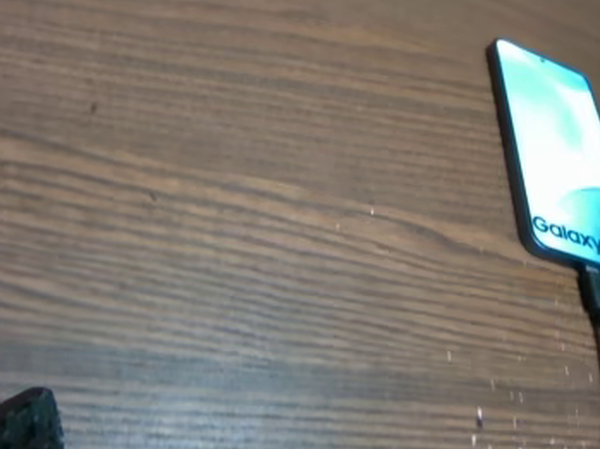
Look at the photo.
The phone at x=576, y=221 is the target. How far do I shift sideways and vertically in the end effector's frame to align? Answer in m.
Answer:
0.121 m right, 0.050 m down
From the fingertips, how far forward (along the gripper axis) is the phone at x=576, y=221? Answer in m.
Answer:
About 0.179 m
